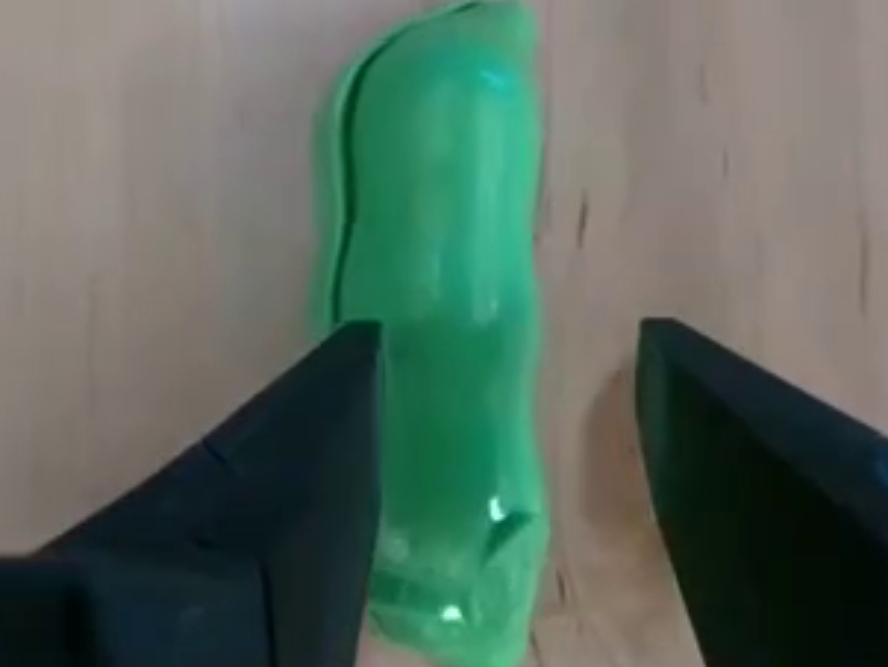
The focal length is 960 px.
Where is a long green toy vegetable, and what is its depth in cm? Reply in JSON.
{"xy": [439, 371], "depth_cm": 11.4}
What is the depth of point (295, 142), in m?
0.14
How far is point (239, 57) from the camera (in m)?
0.15
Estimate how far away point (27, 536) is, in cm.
14.0
